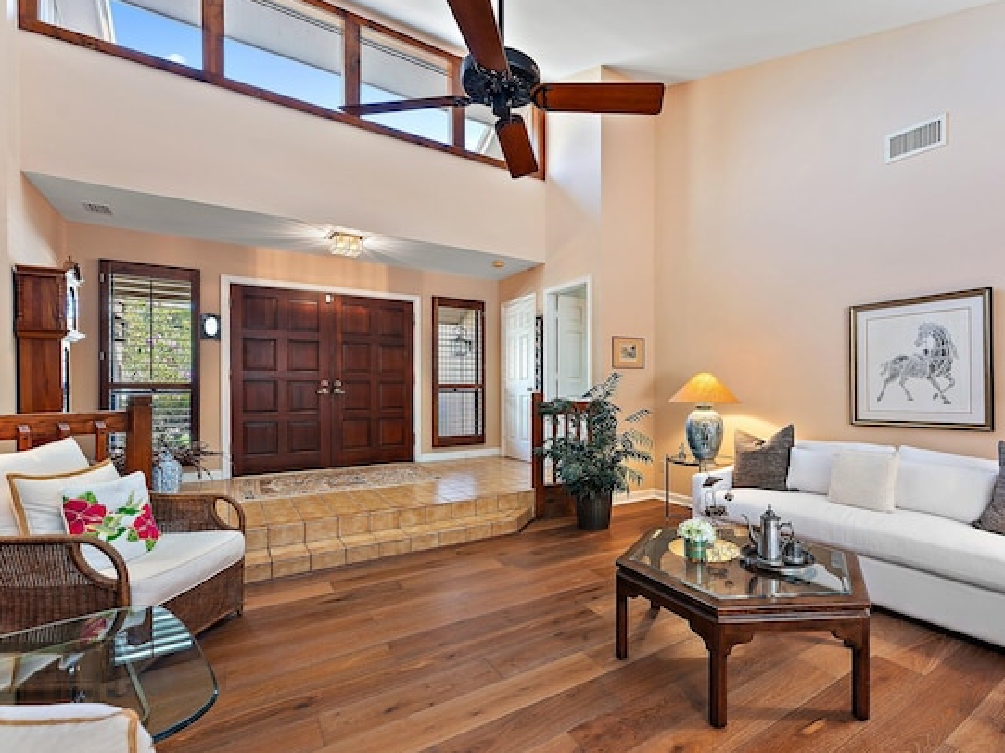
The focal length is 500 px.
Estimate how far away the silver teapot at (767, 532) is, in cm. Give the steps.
Endpoints: (771, 505), (771, 566)
True size ~ 26.5 cm
Apparent size = 566 - 505 = 61 px
Distance from the camera = focal length * true size / apparent size = 500 * 26.5 / 61 = 217.2 cm
